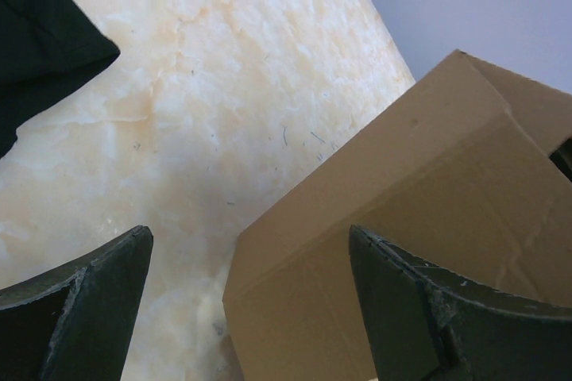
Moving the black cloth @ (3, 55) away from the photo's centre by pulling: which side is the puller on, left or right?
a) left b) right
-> a
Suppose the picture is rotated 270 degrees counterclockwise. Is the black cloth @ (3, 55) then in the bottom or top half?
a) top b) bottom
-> a
